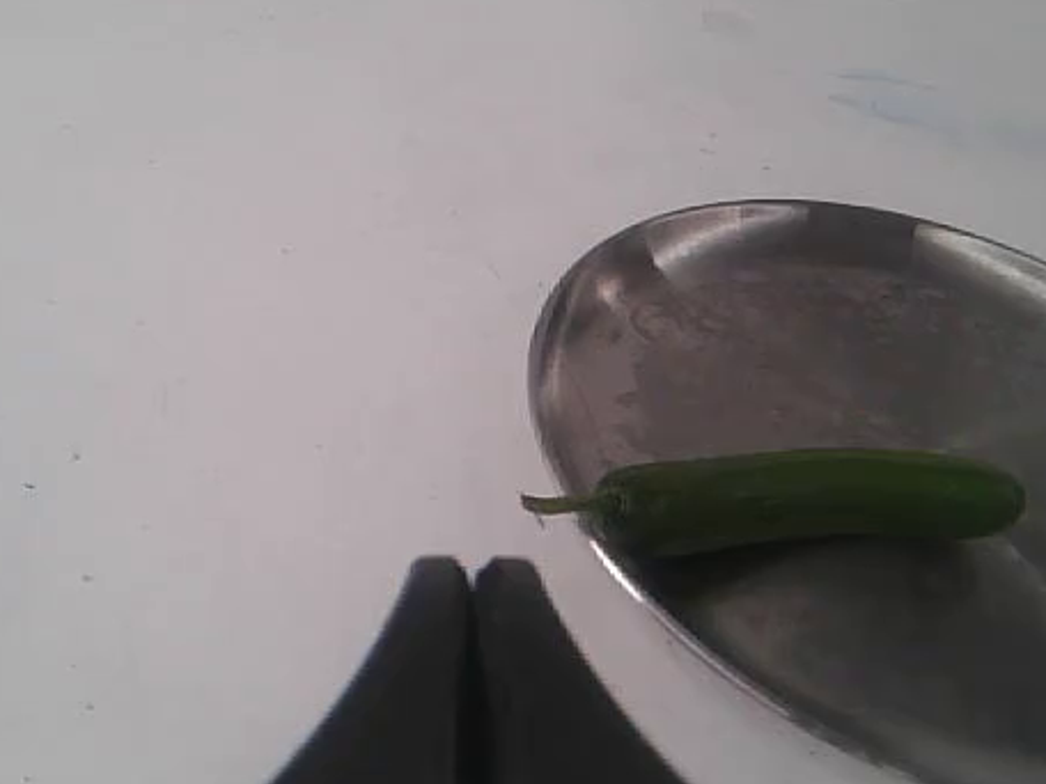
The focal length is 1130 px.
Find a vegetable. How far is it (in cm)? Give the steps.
Location: (806, 500)
Endpoints: (543, 516), (1019, 485)
Size in pixels = √((1019 - 543)² + (516 - 485)²) = 477 px
True size ≈ 13.3 cm
Depth = focal length · true size / size in pixels = 1130 · 13.3 / 477 = 31.5 cm
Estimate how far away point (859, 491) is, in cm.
30.6
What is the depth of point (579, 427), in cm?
33.9
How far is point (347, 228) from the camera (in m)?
0.411
